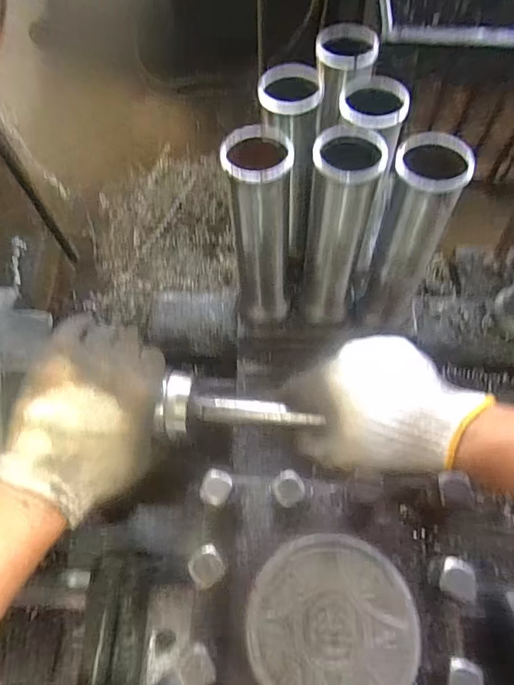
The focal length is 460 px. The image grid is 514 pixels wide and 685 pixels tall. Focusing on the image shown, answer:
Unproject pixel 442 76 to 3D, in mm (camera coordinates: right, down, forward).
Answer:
(530, -761, 1316)

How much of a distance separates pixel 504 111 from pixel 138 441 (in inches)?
55.89

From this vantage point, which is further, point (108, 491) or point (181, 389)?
point (181, 389)

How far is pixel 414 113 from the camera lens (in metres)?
1.423

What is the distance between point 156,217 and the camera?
1164mm

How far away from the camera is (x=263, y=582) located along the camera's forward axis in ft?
0.758

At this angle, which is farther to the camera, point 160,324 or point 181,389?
point 160,324

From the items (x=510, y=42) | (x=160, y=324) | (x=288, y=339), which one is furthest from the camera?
(x=510, y=42)

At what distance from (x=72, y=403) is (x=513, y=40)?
1.369 m

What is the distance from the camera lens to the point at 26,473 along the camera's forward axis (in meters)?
0.281

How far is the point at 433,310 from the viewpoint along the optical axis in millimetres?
533

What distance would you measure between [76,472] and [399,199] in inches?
11.40

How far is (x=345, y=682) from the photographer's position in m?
0.211

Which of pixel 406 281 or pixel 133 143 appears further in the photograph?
pixel 133 143

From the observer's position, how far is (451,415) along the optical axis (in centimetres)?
27.3

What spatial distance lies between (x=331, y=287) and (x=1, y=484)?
1.015ft

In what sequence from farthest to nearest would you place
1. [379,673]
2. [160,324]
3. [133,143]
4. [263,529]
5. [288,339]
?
[133,143], [160,324], [288,339], [263,529], [379,673]

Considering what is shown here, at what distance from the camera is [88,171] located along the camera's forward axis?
181.1cm

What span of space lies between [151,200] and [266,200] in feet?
3.016

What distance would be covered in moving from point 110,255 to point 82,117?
1069mm

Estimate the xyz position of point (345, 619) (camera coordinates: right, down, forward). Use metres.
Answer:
(0.043, 0.134, 0.222)

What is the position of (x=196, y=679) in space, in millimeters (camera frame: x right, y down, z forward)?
(-33, 185, 253)

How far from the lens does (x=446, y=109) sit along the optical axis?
4.455ft
